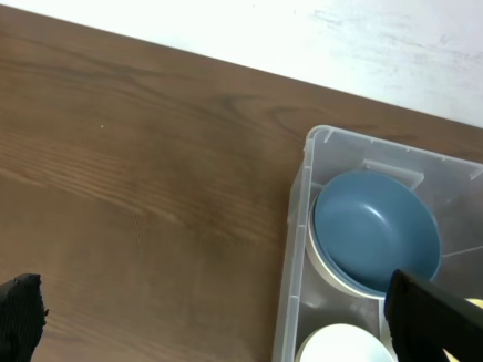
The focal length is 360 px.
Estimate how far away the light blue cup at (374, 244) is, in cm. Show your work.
Real span ≈ 16.8 cm
Edges: (367, 297), (385, 175)
Span in the image = sqrt((385 - 367)^2 + (297 - 175)^2) = 123 px
Distance = focal length * real span / span in the image = 360 * 16.8 / 123 = 49.2 cm
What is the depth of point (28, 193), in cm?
53.7
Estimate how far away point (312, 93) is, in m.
0.703
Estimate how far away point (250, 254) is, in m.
0.529
